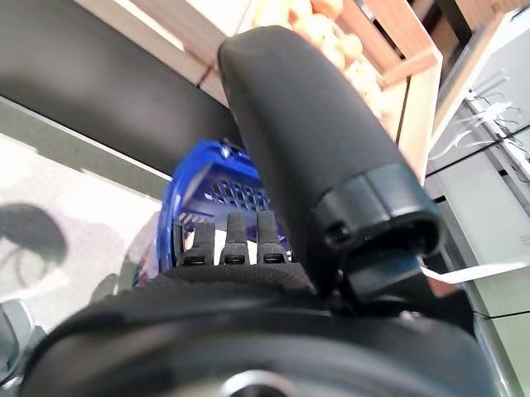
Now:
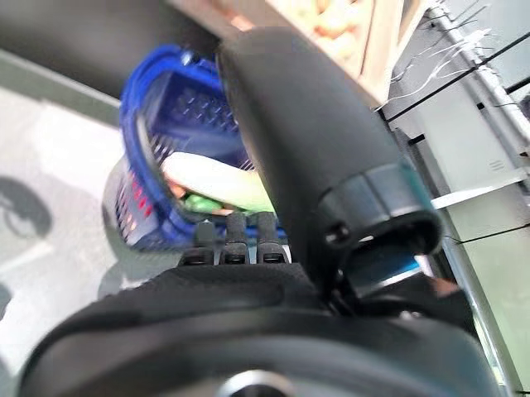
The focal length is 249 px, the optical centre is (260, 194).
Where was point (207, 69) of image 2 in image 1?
[244, 161]
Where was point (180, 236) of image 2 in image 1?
hidden
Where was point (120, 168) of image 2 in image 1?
[144, 236]
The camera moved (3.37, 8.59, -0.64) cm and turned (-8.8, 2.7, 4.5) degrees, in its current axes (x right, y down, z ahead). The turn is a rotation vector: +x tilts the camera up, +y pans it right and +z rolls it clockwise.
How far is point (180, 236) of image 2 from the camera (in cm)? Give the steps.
In image 1: hidden, so can't triangulate
Estimated depth ≈ 25.9 cm
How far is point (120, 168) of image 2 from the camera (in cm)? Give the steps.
In image 1: (144, 236)
Lens distortion: small
With the camera's turn undone = (144, 236) rotated by (8.8, -2.7, -4.5) degrees = (134, 207)
Disparity in y = 207 - 168 = 39 px
Pixels from centre = 207 - 194 = 13 px
Depth = (focal length × move down - pixels from centre × move ahead) / disparity = (249 × 8.59 - 13 × (-0.64)) / 39 = (2138.91 - (-8.32)) / 39 = 2147.23 / 39 = 55.1 cm
